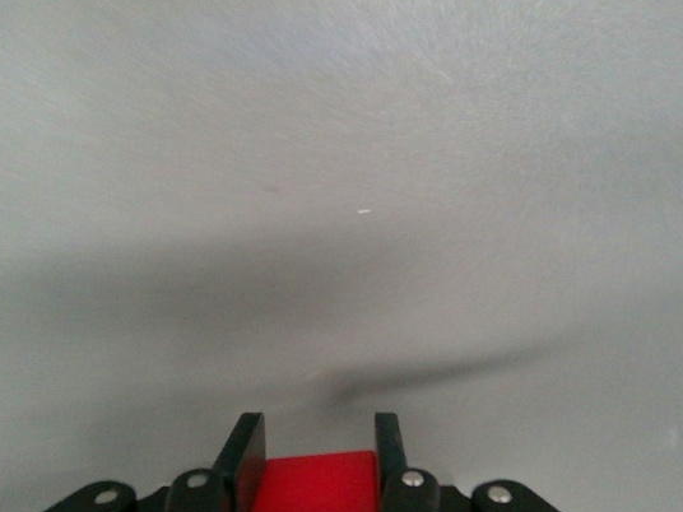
Query: how far away is the point at <510, 408> from the camera in this shot
Measure in centimetres. Just the number.
Result: 19.7
Query: Who's closer to the camera, the red cube at <307, 507> or the point at <230, 181>?
Result: red cube at <307, 507>
Query: Estimate the camera's range to the point at <565, 327>. Measure in centimetres. Just the number.
Result: 19.1
Query: Tell me the distance between the red cube at <307, 507> and the point at <510, 408>. Measure in centimetres. Just the number.
Result: 10.5
Query: Please tell me the depth of the point at <478, 457> as seen from the camera. Measure in centimetres. Just the number.
Result: 20.1
Query: Depth estimate for the point at <22, 398>, please. Measure in centimetres. Just the number.
Result: 18.5
Query: Distance of the point at <633, 150> from camera < 9cm? Answer yes or no.
Result: no
